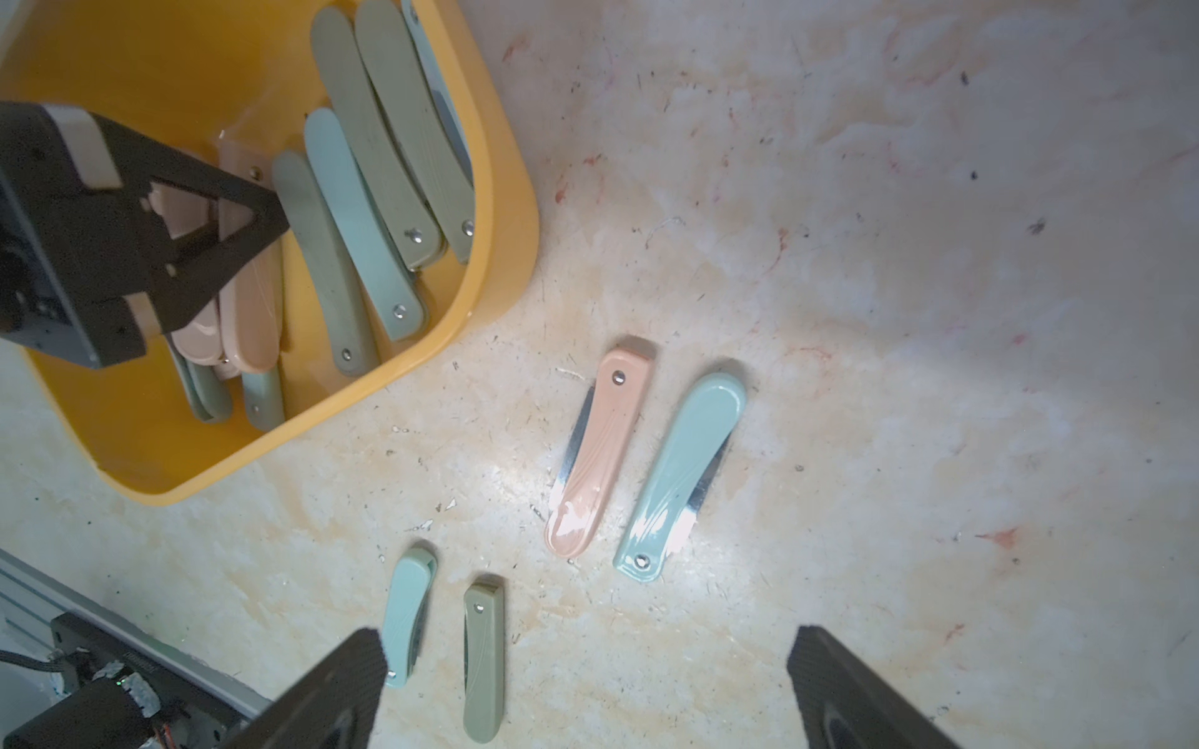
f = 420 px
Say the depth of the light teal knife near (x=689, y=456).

Approximately 6.9 inches.

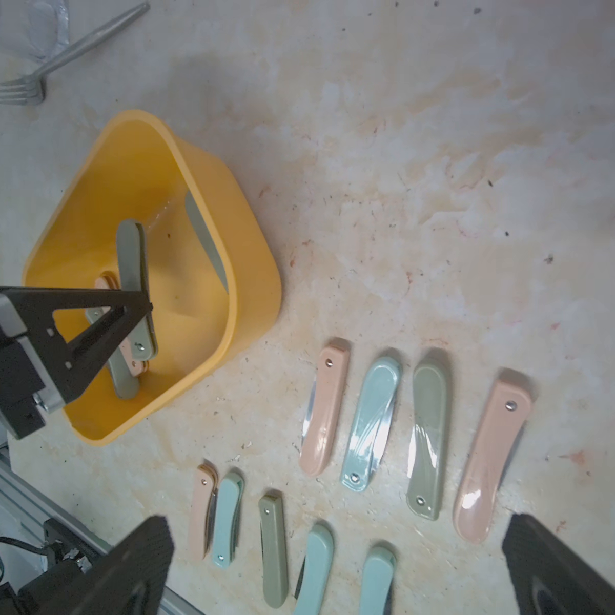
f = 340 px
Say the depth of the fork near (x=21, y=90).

Approximately 14.3 inches.

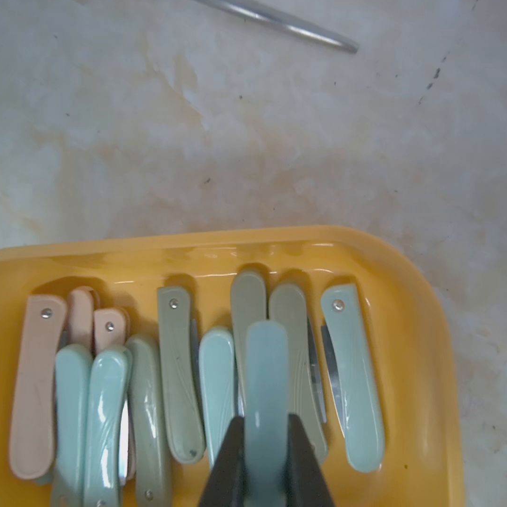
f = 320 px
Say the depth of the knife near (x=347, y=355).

Approximately 7.1 inches.

